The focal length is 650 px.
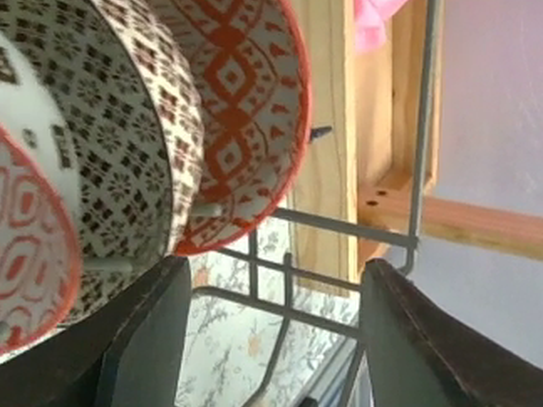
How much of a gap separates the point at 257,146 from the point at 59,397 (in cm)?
14.8

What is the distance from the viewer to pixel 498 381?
79mm

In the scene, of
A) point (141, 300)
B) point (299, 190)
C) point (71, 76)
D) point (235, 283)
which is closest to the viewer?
point (141, 300)

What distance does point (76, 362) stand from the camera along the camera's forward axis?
0.284 ft

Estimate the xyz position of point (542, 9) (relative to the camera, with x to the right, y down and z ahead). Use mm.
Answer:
(246, -176, 576)

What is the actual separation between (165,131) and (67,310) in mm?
47

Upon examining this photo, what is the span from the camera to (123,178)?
16.0cm

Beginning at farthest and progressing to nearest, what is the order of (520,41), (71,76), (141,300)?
(520,41) > (71,76) > (141,300)

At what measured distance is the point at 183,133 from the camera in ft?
0.53

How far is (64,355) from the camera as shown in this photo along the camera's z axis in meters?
0.09

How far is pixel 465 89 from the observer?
645 millimetres

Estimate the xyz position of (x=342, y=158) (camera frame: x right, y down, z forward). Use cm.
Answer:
(5.2, -3.3, 47.5)

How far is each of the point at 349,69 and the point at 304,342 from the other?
0.863ft

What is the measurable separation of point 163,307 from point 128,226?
50 mm

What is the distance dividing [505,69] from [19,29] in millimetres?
550

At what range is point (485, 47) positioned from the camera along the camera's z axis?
0.62 meters

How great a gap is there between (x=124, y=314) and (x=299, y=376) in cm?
51.3

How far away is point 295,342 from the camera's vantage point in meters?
0.58

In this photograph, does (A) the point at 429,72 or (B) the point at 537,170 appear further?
(B) the point at 537,170

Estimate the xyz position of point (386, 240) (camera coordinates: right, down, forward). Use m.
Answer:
(0.052, 0.017, 0.294)

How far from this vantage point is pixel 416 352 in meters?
0.09

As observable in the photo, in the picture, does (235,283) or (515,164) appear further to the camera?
(515,164)
